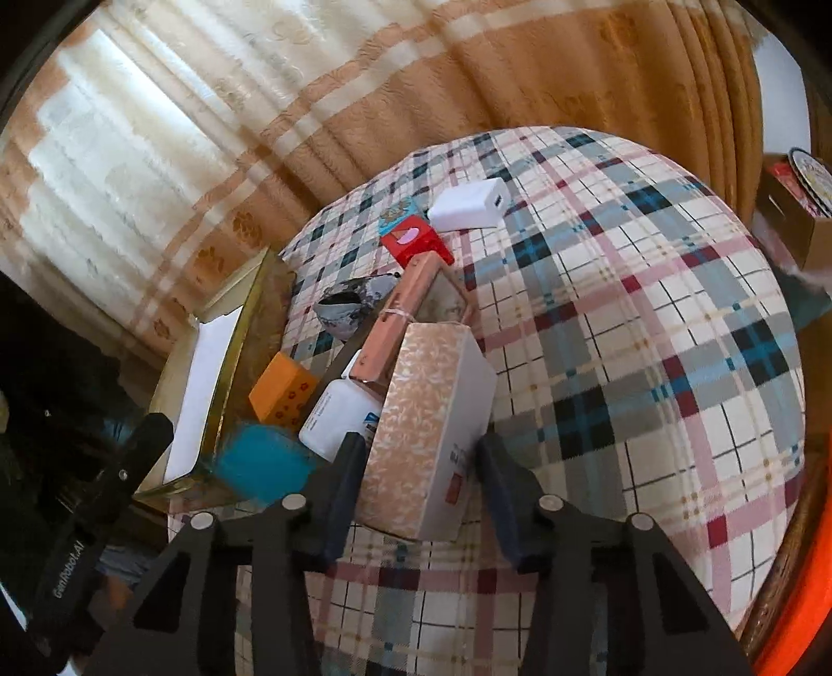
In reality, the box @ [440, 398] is 34 mm wide.
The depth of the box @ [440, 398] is 103 mm.
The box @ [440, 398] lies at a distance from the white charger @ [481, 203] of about 151 mm.
